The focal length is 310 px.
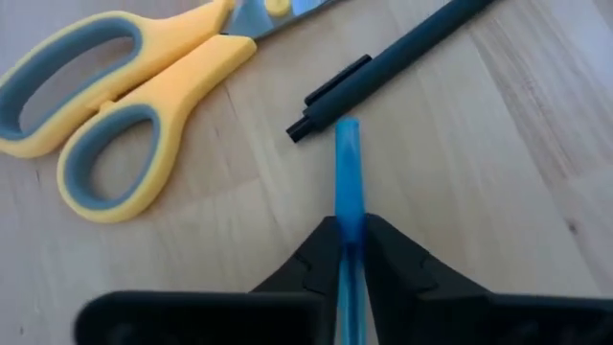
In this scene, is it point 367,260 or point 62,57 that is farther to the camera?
point 62,57

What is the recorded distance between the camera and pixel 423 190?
4.26 inches

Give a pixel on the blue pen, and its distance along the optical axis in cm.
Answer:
(347,172), 10.5 cm

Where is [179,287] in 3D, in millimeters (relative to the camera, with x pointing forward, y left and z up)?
(107, 45, -39)

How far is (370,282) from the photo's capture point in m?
0.084

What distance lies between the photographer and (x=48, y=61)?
0.120 meters

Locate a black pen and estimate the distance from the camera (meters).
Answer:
[393, 62], 0.112 meters

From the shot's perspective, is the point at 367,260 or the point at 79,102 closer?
the point at 367,260

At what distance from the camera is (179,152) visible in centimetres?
11.4

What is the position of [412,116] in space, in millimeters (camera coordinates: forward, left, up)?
(112, -37, 22)

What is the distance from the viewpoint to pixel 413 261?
71 millimetres

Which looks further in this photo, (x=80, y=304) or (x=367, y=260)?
(x=80, y=304)

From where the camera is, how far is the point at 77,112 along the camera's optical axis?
114mm

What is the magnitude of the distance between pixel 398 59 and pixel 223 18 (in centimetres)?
6.8

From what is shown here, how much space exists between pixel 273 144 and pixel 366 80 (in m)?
0.041

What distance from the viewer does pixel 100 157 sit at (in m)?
0.116

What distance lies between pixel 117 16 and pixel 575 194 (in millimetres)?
178

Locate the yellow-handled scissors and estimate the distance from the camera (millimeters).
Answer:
(125,114), 114 millimeters

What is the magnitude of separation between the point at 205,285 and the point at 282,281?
57mm

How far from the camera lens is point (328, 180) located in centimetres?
11.0
